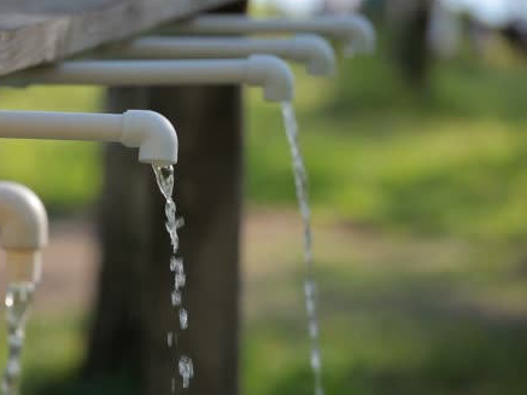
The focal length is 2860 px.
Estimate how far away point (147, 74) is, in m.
2.120
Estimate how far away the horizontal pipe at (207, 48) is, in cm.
232.7
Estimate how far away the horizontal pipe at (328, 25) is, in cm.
249.9
